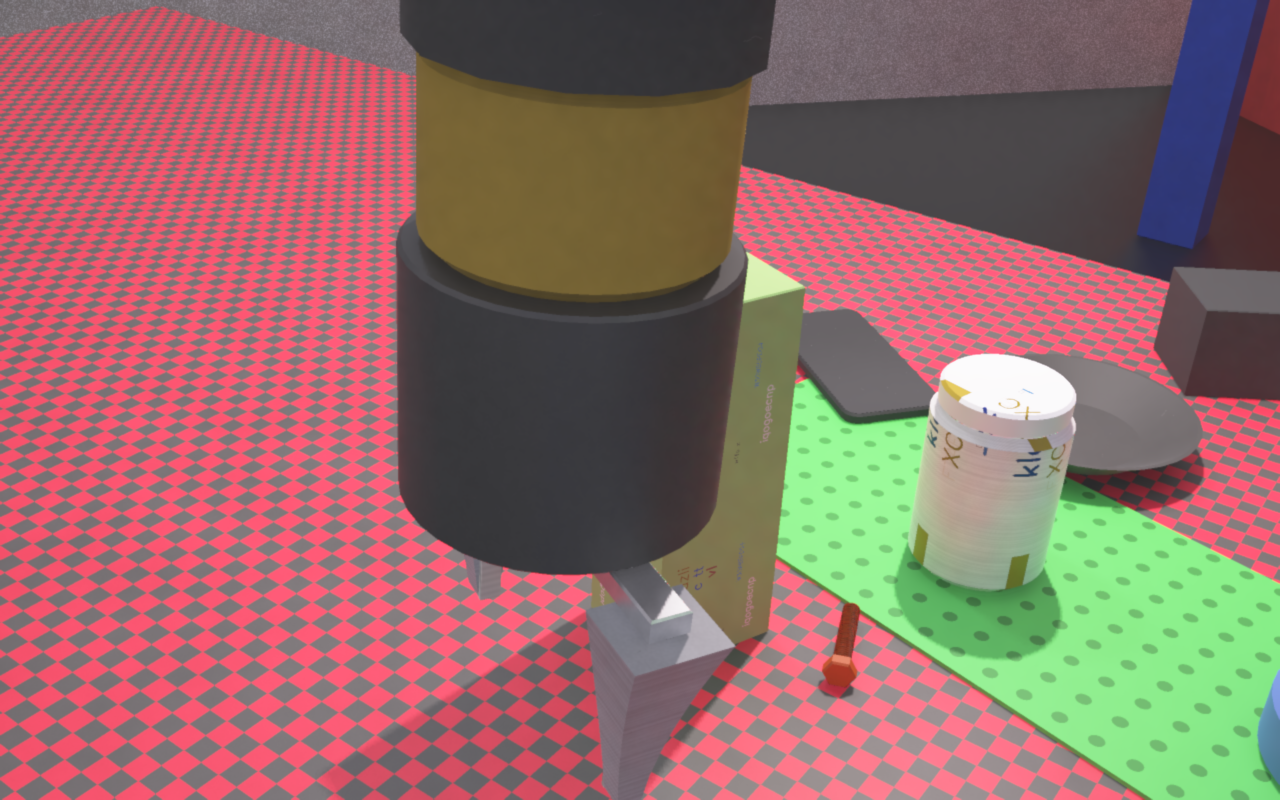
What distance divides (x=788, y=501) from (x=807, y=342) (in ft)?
0.68

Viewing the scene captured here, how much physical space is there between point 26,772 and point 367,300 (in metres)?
0.52

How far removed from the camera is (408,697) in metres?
0.68

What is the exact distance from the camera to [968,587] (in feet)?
2.51

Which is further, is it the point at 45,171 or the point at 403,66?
the point at 403,66

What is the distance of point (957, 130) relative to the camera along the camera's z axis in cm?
399.8

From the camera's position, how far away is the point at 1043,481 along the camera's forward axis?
0.73 m

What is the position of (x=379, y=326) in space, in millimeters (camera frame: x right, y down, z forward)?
(-201, -57, 1038)

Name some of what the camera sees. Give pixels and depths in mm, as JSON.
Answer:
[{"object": "phone", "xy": [859, 369], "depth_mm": 983}]

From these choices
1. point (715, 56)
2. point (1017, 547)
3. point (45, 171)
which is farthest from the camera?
point (45, 171)

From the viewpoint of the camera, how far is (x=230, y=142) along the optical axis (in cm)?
139.1

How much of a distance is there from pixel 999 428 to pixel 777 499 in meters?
0.13

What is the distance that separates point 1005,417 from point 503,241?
51.6 cm

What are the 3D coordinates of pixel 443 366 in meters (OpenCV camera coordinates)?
(-0.038, -0.007, 0.261)

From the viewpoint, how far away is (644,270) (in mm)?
249

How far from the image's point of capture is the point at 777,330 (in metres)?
0.64

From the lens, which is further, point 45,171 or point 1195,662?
point 45,171

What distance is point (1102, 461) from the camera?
2.925ft
